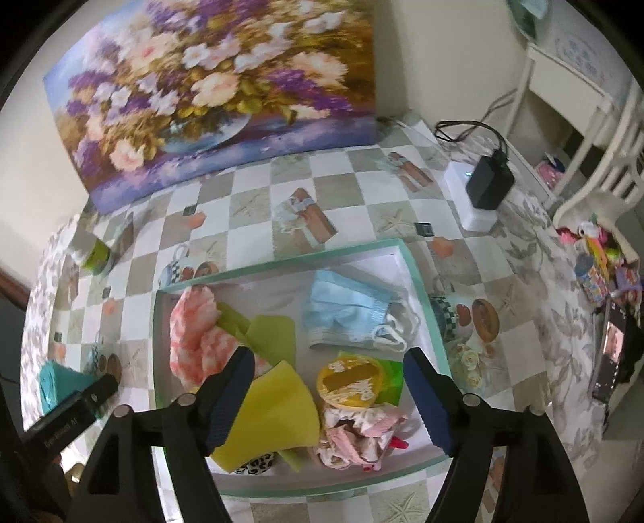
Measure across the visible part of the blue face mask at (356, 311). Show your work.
True size ≈ 6.4 cm
Edge pixels: (354, 345), (359, 281)
Size in the image = √((359 − 354)² + (345 − 281)²) = 64 px
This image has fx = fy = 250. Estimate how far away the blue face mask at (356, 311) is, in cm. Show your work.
Distance from the camera = focal length × true size ÷ size in the image = 250 × 6.4 ÷ 64 = 25.0 cm
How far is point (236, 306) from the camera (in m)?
0.27
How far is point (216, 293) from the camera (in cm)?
27.4
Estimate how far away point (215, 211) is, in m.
0.33
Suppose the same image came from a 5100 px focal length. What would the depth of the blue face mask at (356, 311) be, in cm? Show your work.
Distance from the camera = focal length × true size ÷ size in the image = 5100 × 6.4 ÷ 64 = 510.0 cm
